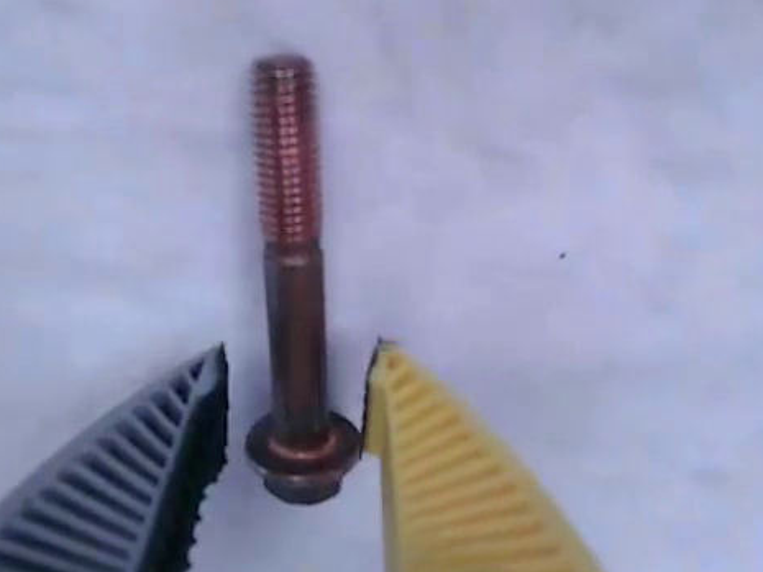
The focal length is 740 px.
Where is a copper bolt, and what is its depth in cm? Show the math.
Position in the image: (304, 446)
Opposite edges: (302, 58), (302, 503)
Apparent size = 503 − 58 = 445 px
Physical size ≈ 7.3 cm
Distance from the camera = focal length × physical size / apparent size = 740 × 7.3 / 445 = 12.1 cm
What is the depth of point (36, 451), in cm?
15.0
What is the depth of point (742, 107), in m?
0.12
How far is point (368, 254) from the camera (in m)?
0.13
